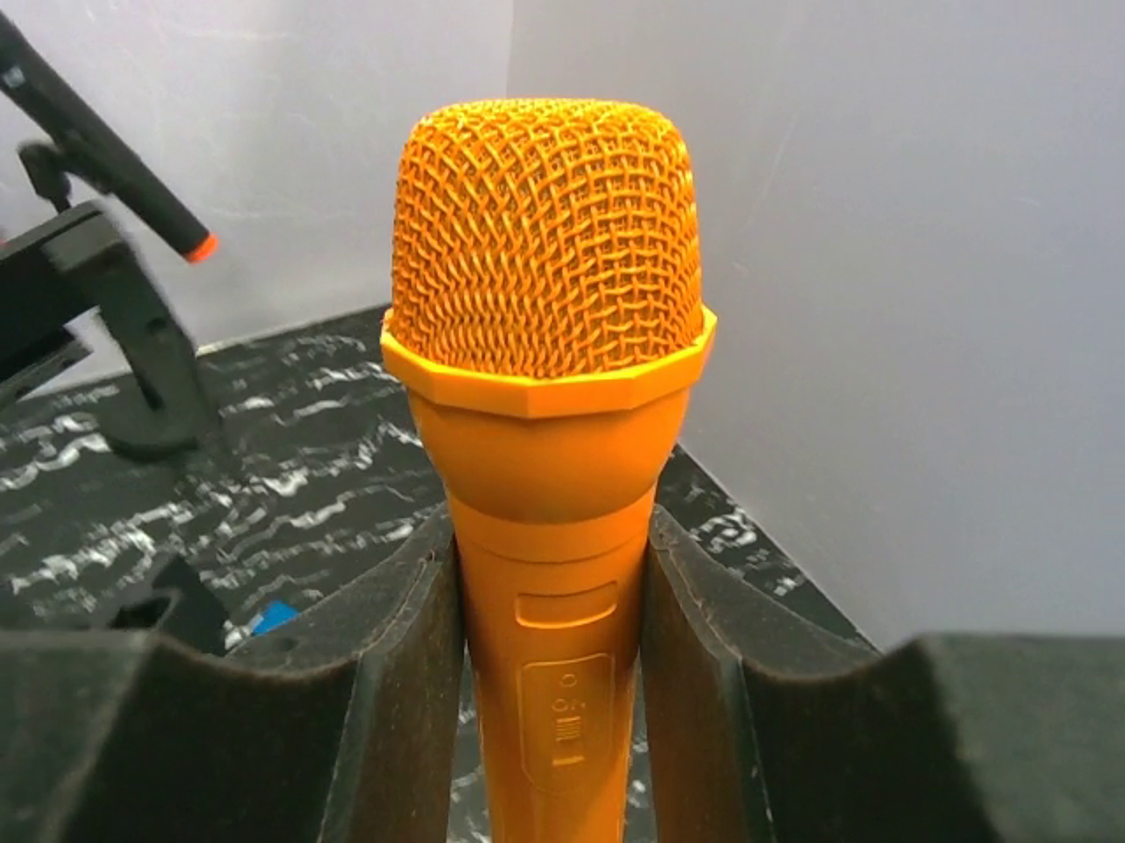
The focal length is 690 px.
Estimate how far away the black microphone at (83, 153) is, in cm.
52.3
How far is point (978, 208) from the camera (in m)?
0.48
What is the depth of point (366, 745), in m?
0.07
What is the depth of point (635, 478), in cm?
9.8
